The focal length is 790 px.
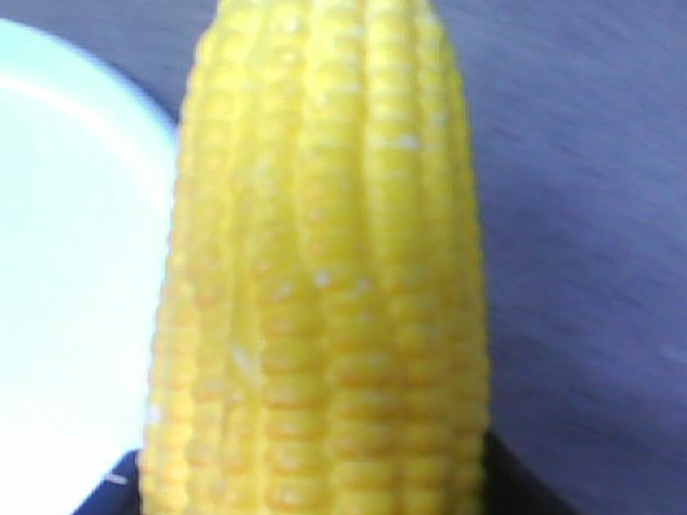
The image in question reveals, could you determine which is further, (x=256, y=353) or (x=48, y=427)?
(x=48, y=427)

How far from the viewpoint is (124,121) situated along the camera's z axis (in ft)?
0.79

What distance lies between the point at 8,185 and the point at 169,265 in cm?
16.9

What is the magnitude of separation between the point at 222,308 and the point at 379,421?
22 millimetres

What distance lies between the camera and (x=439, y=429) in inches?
3.52

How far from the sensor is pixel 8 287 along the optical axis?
0.787 ft

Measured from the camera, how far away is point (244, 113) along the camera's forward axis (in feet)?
0.32

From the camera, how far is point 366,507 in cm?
8.2

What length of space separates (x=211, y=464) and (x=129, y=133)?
0.574 ft

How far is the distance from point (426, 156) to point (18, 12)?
0.21 m

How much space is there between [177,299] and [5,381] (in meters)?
0.17

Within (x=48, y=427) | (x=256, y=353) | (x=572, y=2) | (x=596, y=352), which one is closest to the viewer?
(x=256, y=353)

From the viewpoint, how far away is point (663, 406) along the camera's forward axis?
0.827 feet

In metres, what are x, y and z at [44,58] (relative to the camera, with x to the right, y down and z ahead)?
(-0.092, -0.061, 0.242)

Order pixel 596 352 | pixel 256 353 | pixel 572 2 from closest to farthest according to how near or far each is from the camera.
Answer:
pixel 256 353, pixel 596 352, pixel 572 2

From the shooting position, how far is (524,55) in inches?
10.71

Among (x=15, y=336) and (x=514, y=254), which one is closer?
(x=15, y=336)

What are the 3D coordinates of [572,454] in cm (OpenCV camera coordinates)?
(7.0, 6.1, 24.7)

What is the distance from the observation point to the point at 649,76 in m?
0.27

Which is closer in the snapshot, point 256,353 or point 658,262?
point 256,353

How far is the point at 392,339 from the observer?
88 mm

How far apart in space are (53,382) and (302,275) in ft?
0.57

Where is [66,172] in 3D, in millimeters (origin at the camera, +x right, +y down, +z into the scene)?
(-87, -27, 247)
